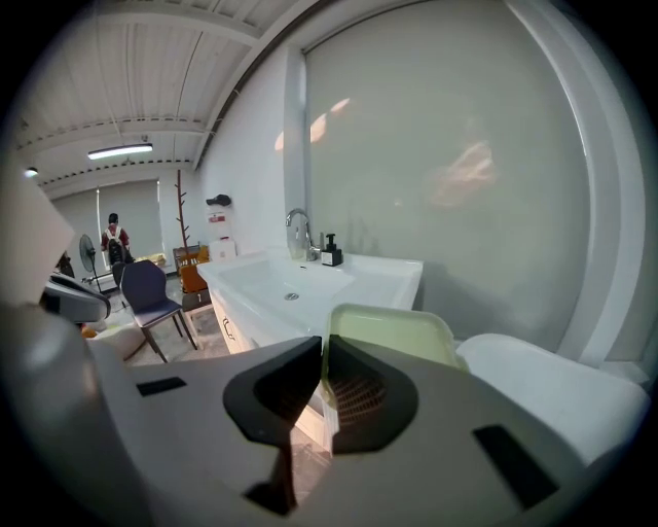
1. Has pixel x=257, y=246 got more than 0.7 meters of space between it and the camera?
Yes.
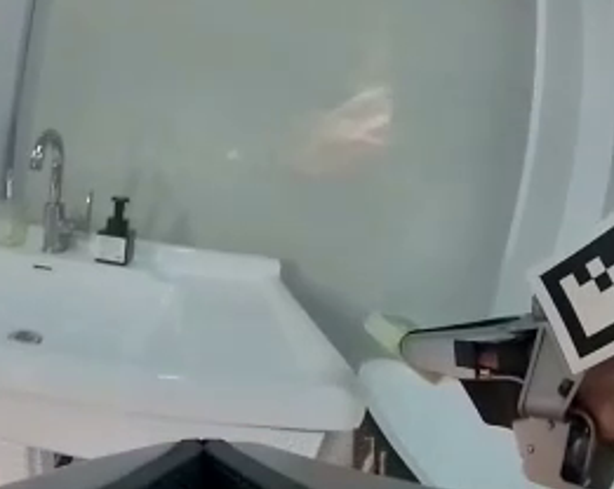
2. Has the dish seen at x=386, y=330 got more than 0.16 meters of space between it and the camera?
Yes.
